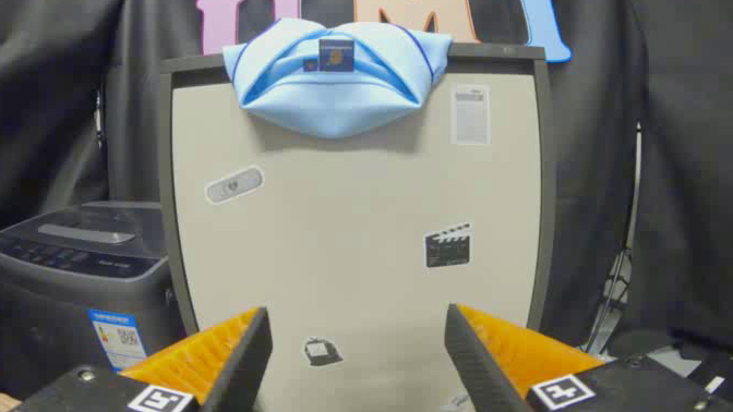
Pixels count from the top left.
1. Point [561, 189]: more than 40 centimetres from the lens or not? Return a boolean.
True
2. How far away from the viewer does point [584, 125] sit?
~78 centimetres
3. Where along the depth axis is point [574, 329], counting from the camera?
~92 centimetres
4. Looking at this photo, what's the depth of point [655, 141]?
~76 centimetres
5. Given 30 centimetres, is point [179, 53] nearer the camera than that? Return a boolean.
False
